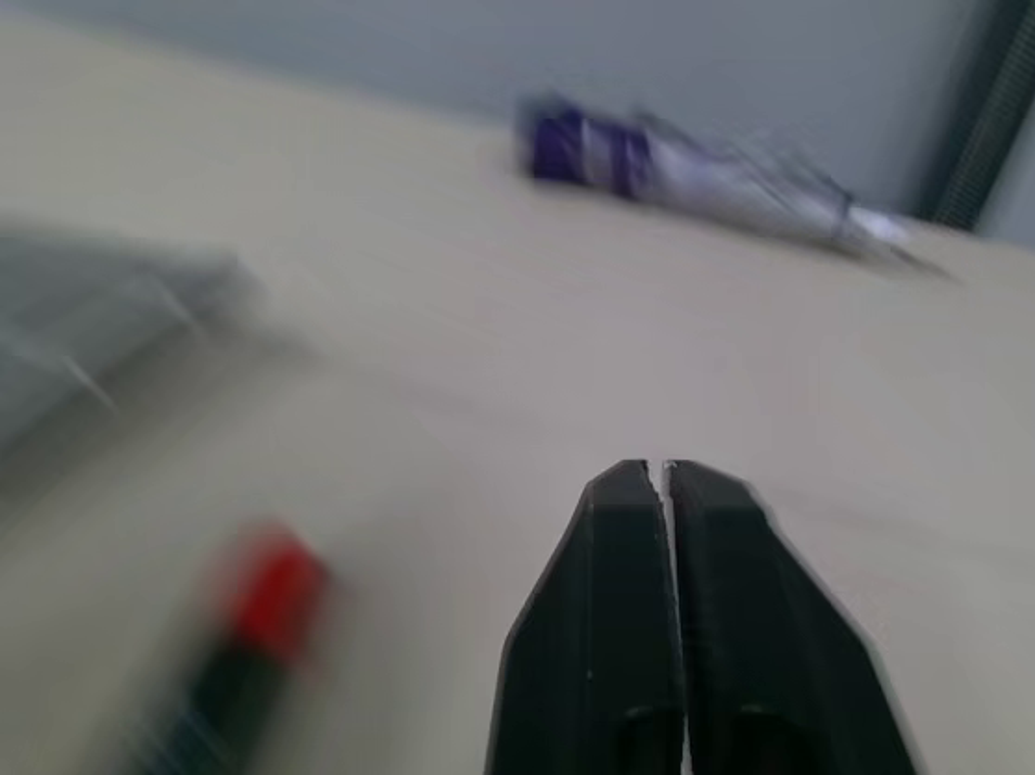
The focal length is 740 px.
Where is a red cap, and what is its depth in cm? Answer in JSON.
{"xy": [282, 583], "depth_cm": 14.8}
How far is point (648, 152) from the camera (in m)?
0.443
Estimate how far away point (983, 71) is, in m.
0.711
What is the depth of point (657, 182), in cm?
44.8
